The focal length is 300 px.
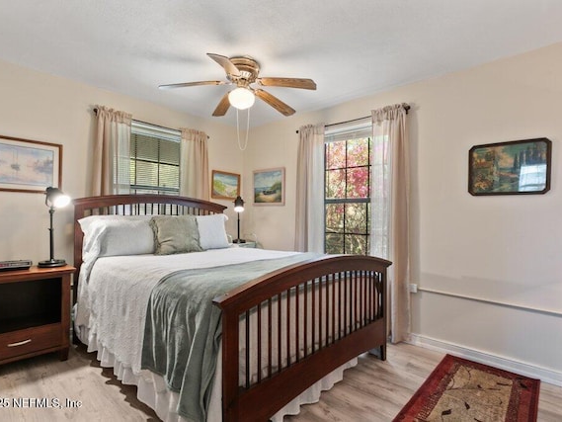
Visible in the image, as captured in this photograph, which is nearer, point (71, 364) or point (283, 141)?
point (71, 364)

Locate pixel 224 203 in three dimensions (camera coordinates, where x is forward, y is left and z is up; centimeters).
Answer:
(444, 83, 12)

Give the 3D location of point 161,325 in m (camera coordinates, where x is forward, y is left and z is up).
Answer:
(1.72, 0.68, -0.65)

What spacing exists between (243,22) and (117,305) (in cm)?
215

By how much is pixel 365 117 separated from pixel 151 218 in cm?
254

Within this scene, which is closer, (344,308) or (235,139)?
(344,308)

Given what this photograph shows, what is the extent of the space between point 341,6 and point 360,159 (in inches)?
72.6

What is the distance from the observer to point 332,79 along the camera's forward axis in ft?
9.67

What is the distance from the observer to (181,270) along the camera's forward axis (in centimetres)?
198

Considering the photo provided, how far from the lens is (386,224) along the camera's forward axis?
303 centimetres

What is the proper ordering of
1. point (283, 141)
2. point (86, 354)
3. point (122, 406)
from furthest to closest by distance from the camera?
point (283, 141) → point (86, 354) → point (122, 406)

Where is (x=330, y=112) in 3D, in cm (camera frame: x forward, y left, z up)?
(365, -61, 121)

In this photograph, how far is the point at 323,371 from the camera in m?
1.94

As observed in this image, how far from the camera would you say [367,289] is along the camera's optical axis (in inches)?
96.7

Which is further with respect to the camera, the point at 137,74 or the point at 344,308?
the point at 137,74

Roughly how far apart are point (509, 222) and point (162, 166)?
3.67 meters

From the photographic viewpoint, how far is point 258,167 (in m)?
4.47

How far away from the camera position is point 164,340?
1.68 meters

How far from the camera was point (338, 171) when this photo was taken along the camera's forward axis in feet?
12.1

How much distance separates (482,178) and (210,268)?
2.37 m

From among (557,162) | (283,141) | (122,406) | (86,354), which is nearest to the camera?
(122,406)

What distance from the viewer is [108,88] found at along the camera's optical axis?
323 cm

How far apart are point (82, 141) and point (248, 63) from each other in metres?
1.96
